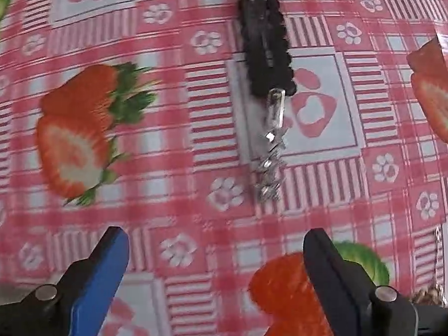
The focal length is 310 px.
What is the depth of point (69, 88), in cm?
18.4
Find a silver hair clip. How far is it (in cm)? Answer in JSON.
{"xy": [270, 165], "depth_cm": 17.0}
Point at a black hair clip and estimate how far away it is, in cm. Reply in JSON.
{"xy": [267, 57], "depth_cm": 17.7}
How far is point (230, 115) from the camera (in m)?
0.177
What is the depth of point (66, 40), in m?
0.192
